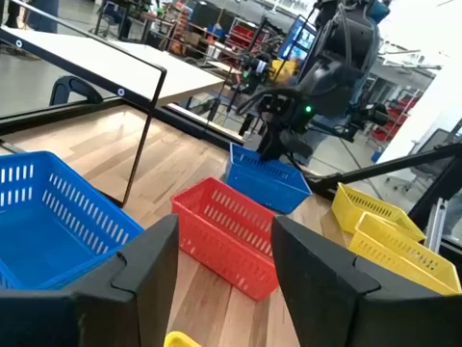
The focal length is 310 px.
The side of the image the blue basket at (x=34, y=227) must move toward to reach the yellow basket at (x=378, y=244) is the right.
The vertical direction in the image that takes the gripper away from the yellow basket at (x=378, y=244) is up.
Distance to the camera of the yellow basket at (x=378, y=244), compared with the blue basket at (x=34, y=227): farther.
